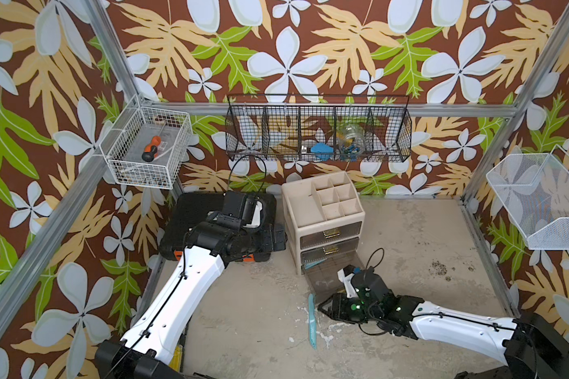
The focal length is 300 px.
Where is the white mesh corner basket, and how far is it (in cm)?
(554, 202), 82.4 cm
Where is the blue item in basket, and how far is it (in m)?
(322, 150), 0.969 m
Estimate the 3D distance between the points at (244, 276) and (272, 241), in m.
0.375
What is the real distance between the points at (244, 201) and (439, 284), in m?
0.734
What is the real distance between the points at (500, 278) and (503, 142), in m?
0.476
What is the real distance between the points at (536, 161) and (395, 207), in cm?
47.1
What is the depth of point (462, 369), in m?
0.832
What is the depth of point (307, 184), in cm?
88.8
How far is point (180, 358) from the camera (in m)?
0.812
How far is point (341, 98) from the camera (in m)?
0.939
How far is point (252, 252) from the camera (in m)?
0.674
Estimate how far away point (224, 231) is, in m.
0.536
